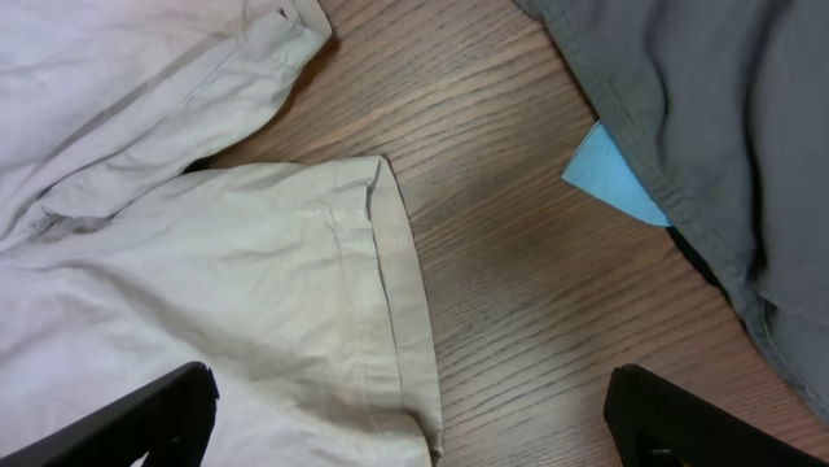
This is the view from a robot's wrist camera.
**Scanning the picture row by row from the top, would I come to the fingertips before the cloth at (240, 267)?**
No.

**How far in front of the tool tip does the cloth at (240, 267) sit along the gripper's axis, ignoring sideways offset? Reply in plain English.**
The forward distance from the fingertips along the gripper's axis to the cloth at (240, 267) is 20.8cm.

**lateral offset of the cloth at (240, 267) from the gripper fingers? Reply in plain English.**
The lateral move that lines the hand up with the cloth at (240, 267) is 13.2cm to the left.

